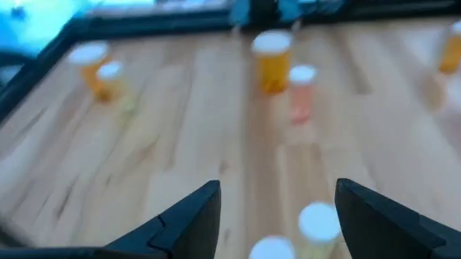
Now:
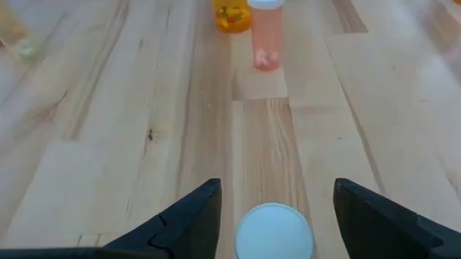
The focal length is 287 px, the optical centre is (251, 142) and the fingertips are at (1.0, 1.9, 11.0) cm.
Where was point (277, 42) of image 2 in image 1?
[308, 103]
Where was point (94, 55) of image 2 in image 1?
[174, 109]
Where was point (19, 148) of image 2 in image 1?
[134, 175]
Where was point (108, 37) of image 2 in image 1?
[182, 96]
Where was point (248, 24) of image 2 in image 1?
[284, 87]
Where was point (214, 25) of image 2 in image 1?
[260, 88]
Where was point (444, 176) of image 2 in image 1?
[428, 200]
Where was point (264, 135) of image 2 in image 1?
[302, 169]
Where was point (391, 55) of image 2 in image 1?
[392, 112]
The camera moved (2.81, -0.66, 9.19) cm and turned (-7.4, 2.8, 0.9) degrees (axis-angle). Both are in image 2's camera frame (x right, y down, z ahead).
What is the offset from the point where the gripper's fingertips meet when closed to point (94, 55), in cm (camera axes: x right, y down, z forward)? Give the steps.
Same point in image 1: (174, 109)
Lens distortion: small
With the camera's turn undone = (174, 109) rotated by (7.4, -2.8, -0.9) degrees = (156, 71)
Parallax in x = 156 − 94 = 62 px
Pixels from centre = 156 − 251 = -95 px
Depth = (focal length × move right − pixels from centre × move ahead) / parallax = (287 × 2.81 − (-95) × 9.19) / 62 = (806.47 − (-873.05)) / 62 = 1679.52 / 62 = 27.1 cm
Right of the camera ≈ -15.0 cm
Down from the camera ≈ -8.3 cm
Offset = (right, down, depth) − fingertips = (-15.0, -8.3, 27.1) − (1.0, 1.9, 11.0) = (-16.0, -10.2, 16.1) cm
Between the fingers? no
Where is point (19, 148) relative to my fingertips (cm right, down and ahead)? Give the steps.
Same point in image 1: (134, 175)
Lens distortion: small
With the camera's turn undone = (134, 175) rotated by (7.4, -2.8, -0.9) degrees = (118, 140)
Parallax in x = 118 − 19 = 99 px
Pixels from centre = 118 − 251 = -133 px
Depth = (focal length × move right − pixels from centre × move ahead) / parallax = (287 × 2.81 − (-133) × 9.19) / 99 = (806.47 − (-1222.27)) / 99 = 2028.74 / 99 = 20.5 cm
Right of the camera ≈ -16.8 cm
Down from the camera ≈ 0.4 cm
Offset = (right, down, depth) − fingertips = (-16.8, 0.4, 20.5) − (1.0, 1.9, 11.0) = (-17.8, -1.5, 9.5) cm
Between the fingers? no
